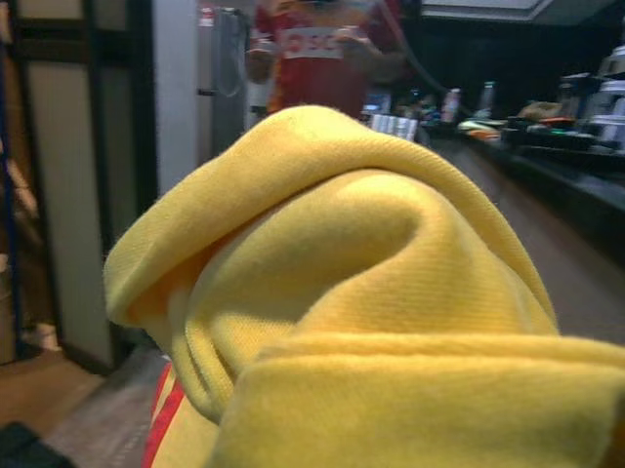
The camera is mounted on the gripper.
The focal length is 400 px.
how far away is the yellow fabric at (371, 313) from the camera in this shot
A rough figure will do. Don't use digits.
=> Six centimetres.
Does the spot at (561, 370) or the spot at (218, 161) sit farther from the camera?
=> The spot at (218, 161).
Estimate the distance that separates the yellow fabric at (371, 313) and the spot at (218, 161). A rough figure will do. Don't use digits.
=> Four centimetres.
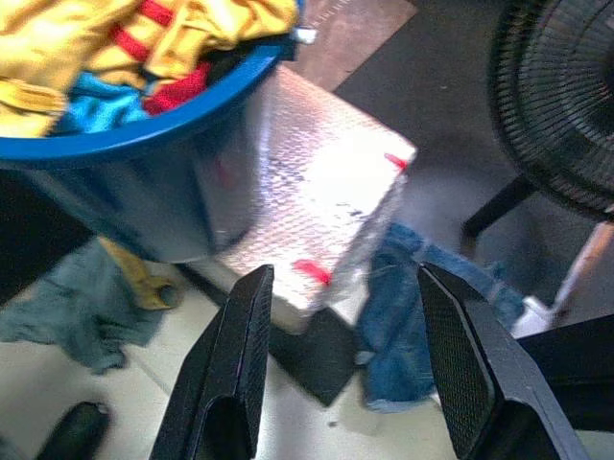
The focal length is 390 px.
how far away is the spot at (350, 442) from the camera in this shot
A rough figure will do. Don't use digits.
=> Sixty-one centimetres.
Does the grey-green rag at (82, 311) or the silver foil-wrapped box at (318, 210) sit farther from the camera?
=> The grey-green rag.
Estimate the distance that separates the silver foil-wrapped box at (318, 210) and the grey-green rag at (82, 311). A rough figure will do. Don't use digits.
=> Forty-two centimetres.
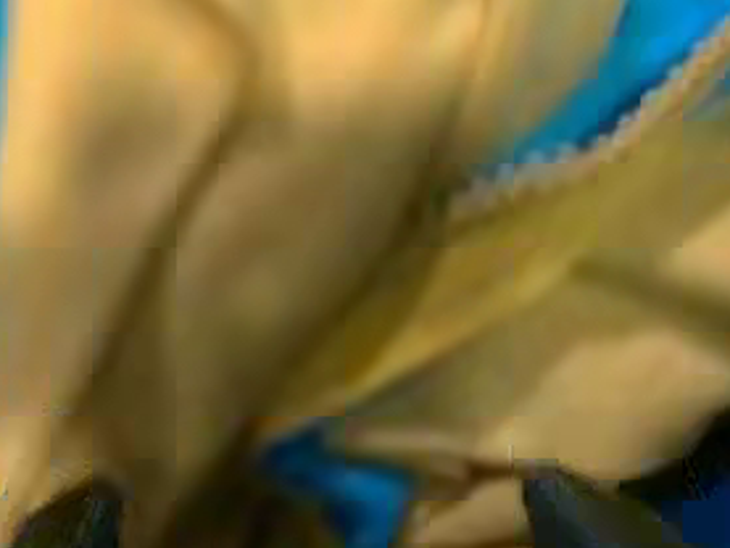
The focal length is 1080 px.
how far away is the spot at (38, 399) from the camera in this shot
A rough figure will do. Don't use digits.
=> Eleven centimetres.
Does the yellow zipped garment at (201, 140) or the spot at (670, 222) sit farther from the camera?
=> The spot at (670, 222).
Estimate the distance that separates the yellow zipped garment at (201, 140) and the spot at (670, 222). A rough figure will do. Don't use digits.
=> Six centimetres.
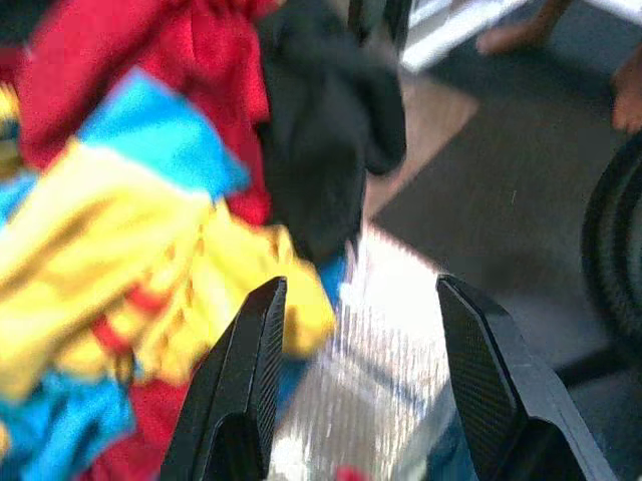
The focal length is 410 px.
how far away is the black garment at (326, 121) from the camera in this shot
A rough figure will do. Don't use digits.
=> Seventeen centimetres.
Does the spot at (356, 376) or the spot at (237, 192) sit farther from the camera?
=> The spot at (356, 376).
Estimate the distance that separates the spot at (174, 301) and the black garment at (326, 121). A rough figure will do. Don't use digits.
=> Nine centimetres.
